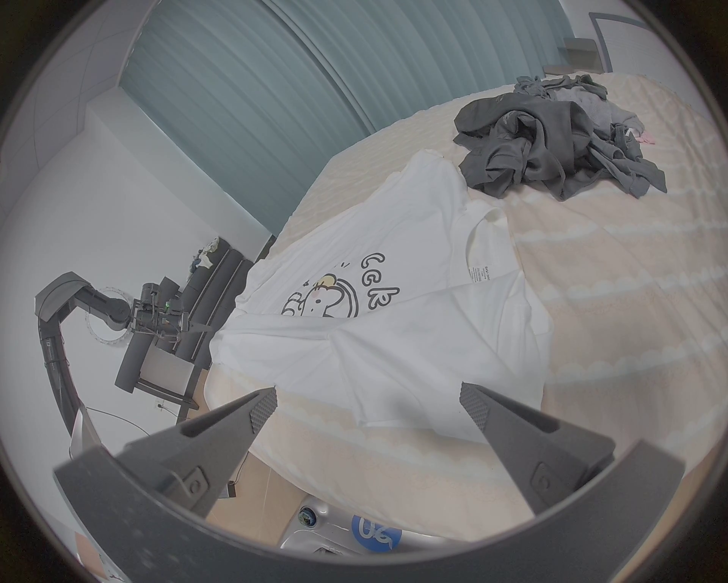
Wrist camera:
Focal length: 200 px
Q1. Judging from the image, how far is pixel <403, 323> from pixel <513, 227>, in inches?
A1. Roughly 7.2 in in a straight line.

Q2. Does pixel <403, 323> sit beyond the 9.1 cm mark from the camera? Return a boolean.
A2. true

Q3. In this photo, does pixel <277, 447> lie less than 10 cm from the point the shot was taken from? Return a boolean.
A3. false

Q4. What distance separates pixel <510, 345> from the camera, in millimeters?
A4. It's about 134 mm away.

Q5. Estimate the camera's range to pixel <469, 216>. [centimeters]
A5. It's roughly 22.2 cm from the lens.

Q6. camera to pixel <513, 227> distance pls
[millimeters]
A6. 202 mm from the camera.

